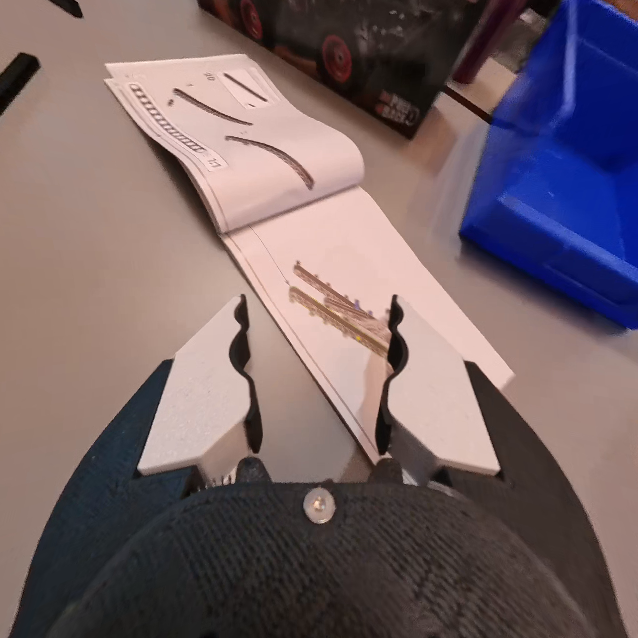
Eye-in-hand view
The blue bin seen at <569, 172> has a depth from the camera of 13.1 inches.
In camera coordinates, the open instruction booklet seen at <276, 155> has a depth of 7.5 inches.
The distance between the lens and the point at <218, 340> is 3.8 inches.
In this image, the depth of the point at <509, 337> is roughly 8.3 inches.
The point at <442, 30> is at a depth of 8.2 inches.
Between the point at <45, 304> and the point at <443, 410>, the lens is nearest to the point at <443, 410>.
